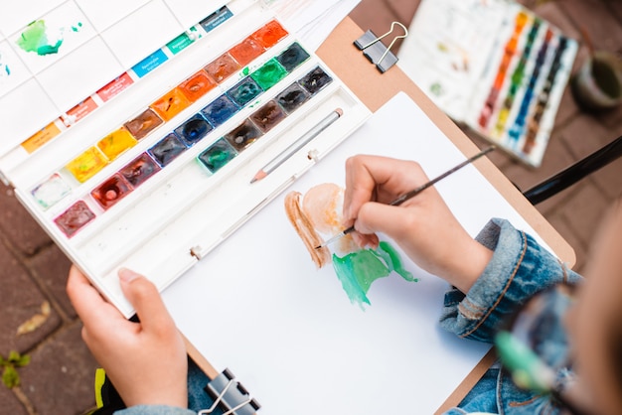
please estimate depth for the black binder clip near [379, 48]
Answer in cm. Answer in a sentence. The black binder clip near [379, 48] sits 58.6 cm from the camera.
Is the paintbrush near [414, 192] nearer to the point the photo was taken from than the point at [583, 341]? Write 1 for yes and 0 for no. 0
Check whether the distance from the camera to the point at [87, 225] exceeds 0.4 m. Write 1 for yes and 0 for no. 1
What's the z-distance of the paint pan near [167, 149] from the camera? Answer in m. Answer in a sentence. The paint pan near [167, 149] has a depth from the camera of 0.524 m.
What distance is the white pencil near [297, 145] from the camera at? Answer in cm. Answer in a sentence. The white pencil near [297, 145] lies at roughly 54.9 cm from the camera.
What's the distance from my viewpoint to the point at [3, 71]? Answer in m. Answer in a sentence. In this image, the depth of the point at [3, 71] is roughly 0.501 m.
